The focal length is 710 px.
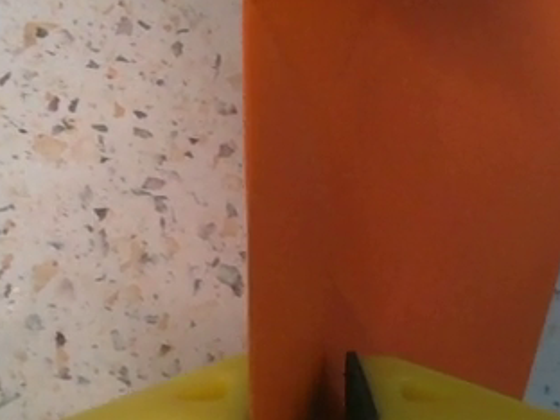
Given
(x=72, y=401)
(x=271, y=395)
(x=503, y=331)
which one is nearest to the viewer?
(x=271, y=395)

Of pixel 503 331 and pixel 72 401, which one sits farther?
pixel 503 331

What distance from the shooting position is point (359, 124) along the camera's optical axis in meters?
0.12

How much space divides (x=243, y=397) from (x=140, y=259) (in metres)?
0.04

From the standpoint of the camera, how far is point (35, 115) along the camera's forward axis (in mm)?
117

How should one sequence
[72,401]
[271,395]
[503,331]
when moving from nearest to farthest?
[271,395] → [72,401] → [503,331]

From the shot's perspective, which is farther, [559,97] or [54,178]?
[559,97]

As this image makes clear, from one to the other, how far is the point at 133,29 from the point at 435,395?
82 mm

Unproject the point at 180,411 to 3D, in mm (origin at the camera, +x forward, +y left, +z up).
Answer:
(76, 10, -21)

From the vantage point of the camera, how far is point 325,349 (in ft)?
0.34

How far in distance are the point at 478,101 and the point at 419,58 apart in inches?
0.63

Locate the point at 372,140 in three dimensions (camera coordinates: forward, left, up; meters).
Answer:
(0.123, -0.016, 0.012)

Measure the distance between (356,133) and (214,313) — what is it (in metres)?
0.04

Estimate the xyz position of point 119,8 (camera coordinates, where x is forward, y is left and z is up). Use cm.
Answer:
(12.4, 2.9, 3.6)

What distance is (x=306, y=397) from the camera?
92 millimetres

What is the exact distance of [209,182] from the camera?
0.12 meters

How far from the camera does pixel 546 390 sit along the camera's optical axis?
137mm

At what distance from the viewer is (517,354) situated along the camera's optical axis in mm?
135

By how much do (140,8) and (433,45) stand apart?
0.181 ft

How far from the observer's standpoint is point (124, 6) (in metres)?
0.12

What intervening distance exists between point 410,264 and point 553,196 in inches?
1.53

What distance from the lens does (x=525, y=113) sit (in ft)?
0.46
